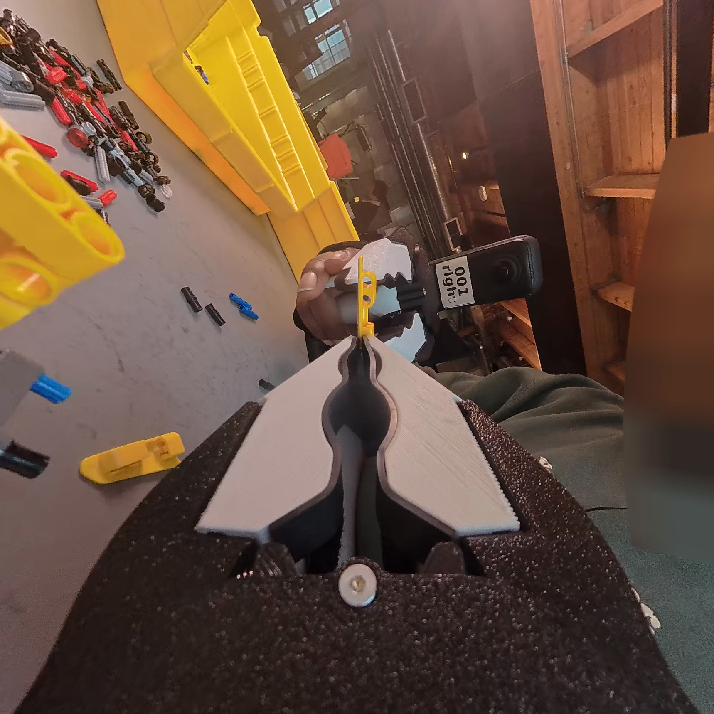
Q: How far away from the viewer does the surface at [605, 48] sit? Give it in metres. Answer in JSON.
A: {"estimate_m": 2.984}
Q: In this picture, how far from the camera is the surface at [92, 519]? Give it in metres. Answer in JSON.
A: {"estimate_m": 0.108}
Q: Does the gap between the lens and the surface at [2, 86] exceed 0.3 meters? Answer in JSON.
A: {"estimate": false}
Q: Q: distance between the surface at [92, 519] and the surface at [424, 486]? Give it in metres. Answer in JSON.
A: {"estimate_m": 0.110}
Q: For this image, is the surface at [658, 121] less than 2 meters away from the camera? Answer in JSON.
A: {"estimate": false}
